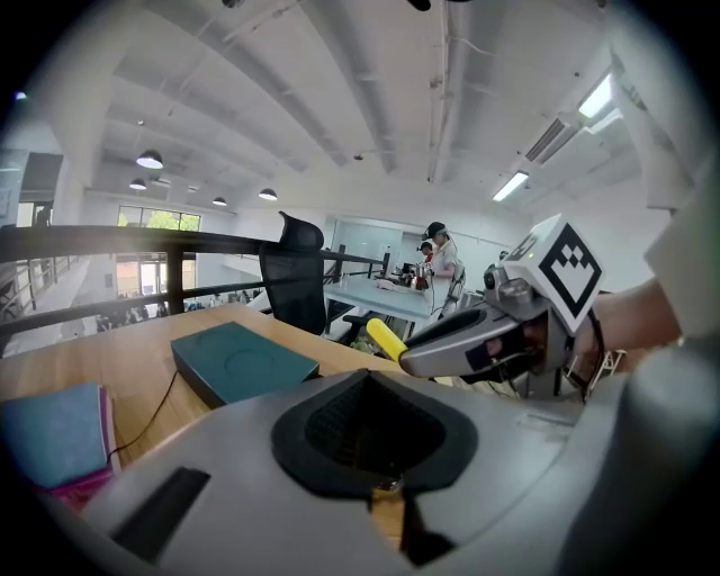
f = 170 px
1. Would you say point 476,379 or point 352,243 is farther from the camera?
point 352,243
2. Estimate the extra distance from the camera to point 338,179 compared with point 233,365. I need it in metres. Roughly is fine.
approximately 4.4 m
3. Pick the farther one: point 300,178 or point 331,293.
point 300,178
